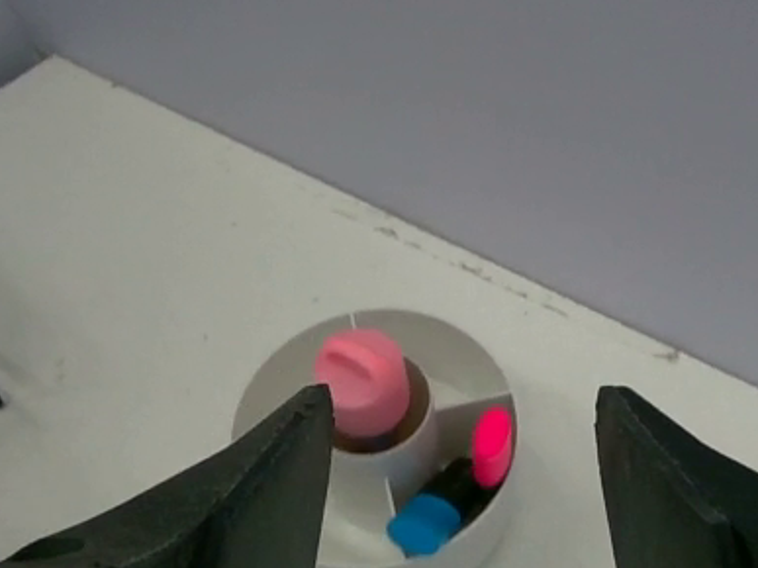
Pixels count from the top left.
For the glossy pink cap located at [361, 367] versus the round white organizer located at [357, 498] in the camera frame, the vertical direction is up.
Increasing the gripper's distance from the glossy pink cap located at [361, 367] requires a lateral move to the right.
